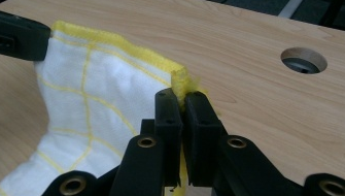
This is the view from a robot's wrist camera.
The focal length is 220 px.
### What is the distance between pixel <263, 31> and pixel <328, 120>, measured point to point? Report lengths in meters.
0.153m

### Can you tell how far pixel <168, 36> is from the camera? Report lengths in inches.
12.8in

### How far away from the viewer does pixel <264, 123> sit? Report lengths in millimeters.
223mm

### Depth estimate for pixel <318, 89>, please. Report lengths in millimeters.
248mm

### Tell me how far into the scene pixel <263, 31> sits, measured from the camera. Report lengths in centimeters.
32.2cm

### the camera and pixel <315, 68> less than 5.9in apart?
no

